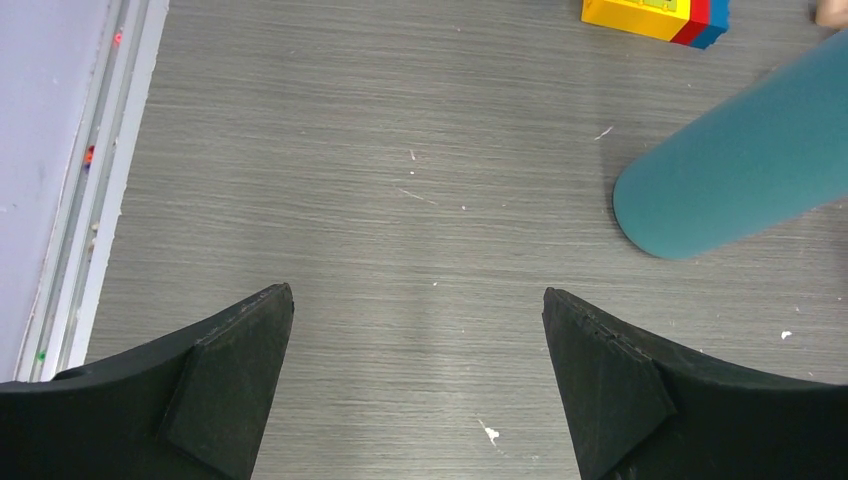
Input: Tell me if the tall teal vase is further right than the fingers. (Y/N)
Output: Y
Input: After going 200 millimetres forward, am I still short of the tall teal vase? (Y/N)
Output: N
